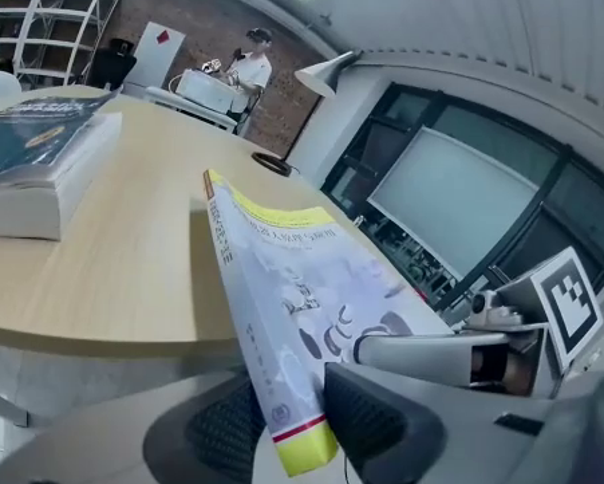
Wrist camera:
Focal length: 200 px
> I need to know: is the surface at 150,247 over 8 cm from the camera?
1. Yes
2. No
1
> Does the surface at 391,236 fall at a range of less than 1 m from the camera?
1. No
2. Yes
1
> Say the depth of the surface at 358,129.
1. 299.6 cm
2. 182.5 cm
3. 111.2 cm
1
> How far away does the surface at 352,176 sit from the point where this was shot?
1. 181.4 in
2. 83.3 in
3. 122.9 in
3
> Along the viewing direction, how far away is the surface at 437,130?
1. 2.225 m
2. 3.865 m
1
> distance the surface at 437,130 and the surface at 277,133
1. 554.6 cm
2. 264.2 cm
2
